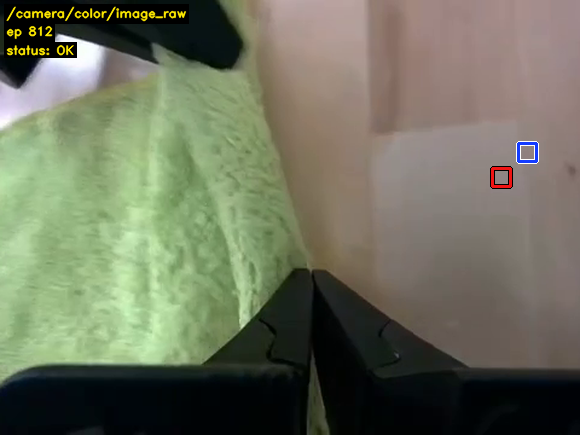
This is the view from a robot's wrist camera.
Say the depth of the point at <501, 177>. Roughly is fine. 11 cm
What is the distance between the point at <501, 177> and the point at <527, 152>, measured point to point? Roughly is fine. 1 cm
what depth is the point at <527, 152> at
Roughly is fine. 11 cm
